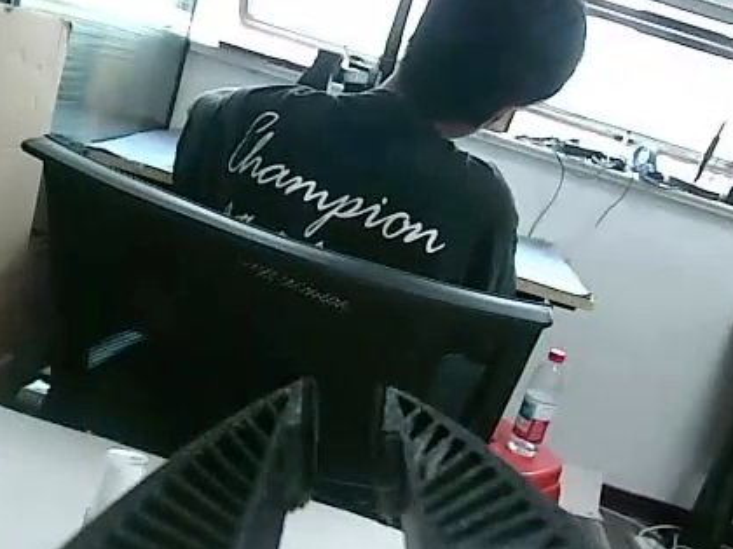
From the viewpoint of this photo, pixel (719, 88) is 2.25m away.
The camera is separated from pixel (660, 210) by 2.29m.
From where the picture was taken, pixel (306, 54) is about 2.37m away.
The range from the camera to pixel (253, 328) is 0.78m.
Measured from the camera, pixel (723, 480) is 2.33m away.
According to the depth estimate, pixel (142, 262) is 0.78m from the camera.
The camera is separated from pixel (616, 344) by 2.40m.
